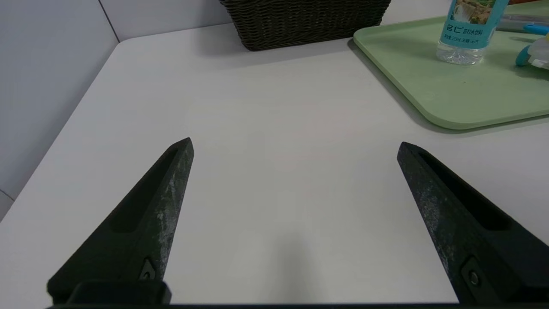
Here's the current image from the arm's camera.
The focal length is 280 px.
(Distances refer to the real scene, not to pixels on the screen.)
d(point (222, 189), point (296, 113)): 13 centimetres
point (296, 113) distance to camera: 33 centimetres
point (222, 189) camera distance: 25 centimetres
